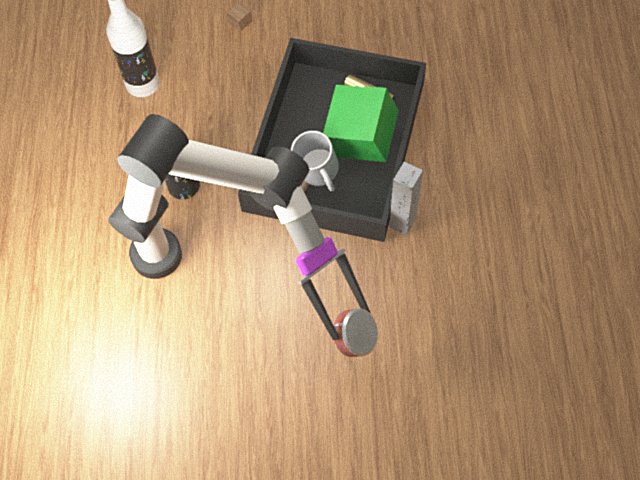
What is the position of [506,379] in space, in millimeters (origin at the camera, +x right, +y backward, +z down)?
(348, -1728, 260)

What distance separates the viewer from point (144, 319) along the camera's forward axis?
180.1 cm

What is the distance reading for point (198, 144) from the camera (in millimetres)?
1462

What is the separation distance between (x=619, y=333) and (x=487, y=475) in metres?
0.381

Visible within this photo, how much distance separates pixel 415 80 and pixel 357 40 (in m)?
0.180

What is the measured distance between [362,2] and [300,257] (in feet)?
2.658

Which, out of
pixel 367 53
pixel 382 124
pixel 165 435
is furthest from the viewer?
pixel 367 53

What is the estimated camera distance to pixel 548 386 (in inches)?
67.69

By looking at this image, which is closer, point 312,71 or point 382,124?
point 382,124

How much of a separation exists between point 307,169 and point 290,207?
7.4cm

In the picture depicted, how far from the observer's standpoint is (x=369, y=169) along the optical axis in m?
1.937

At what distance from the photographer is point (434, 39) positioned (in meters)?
2.090

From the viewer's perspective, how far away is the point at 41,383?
1.748 m

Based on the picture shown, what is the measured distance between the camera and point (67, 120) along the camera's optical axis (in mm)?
2016

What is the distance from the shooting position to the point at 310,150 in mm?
1906

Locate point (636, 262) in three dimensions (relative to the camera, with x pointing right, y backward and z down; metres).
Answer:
(0.624, -1.829, 0.044)

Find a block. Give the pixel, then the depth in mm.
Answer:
(239, 16), 2085 mm

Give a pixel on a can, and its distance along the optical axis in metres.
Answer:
(356,332), 1.634 metres

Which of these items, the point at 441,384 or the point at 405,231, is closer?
the point at 441,384
